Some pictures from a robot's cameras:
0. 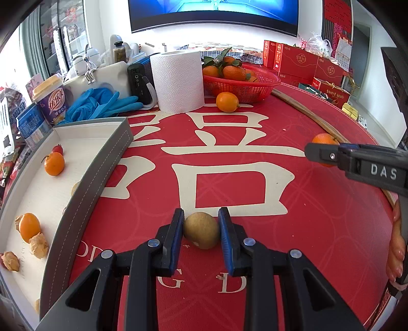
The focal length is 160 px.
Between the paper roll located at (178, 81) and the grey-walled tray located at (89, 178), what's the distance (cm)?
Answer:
~17.5 centimeters
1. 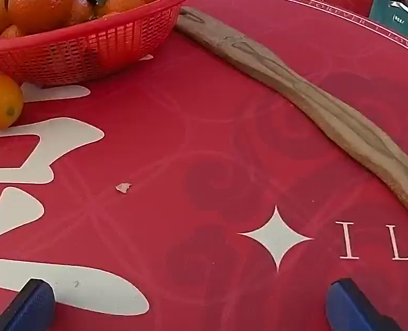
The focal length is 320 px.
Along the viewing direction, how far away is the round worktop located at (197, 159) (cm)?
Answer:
~15.3 centimeters
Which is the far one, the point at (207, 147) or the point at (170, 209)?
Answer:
the point at (207, 147)
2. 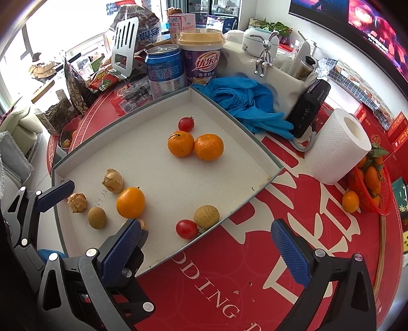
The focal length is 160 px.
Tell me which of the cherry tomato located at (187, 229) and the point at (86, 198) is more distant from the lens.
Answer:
the point at (86, 198)
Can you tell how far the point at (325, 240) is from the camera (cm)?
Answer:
~16.3 centimeters
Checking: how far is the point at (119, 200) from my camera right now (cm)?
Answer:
~15.4 centimeters
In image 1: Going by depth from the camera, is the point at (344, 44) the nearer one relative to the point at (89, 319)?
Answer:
no
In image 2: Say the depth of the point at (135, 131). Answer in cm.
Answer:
~23.7 centimeters
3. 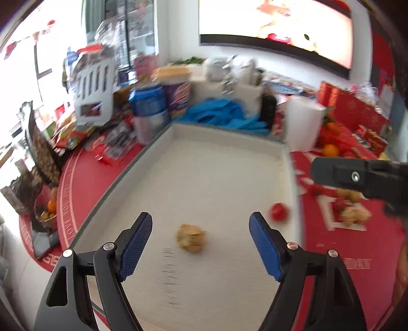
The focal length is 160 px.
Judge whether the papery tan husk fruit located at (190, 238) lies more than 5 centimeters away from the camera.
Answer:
yes
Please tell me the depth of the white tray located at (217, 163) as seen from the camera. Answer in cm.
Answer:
~24.1 centimeters
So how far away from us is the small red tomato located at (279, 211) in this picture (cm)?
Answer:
~15.1 centimeters
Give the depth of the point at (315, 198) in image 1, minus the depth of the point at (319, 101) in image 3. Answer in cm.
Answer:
-99.8 centimeters
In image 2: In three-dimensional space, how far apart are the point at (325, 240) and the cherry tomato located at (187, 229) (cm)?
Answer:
~19.8 centimeters
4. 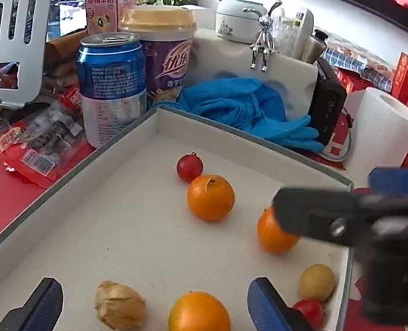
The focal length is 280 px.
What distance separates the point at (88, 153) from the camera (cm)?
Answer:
~25.7 centimeters
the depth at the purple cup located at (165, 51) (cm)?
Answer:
~25.4 centimeters
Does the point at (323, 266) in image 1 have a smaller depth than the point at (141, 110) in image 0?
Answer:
yes
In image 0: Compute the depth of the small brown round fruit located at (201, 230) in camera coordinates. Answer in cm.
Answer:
~9.8 centimeters
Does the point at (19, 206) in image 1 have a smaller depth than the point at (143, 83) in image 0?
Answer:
yes
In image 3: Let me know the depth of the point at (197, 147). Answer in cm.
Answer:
~27.1 centimeters
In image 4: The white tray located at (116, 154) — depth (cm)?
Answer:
~23.3 centimeters
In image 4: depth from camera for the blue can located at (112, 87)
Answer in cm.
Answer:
~21.9 centimeters
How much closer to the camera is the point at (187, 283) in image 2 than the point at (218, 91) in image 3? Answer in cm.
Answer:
14.4 centimeters
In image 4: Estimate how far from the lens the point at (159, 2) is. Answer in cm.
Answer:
~163.1 centimeters
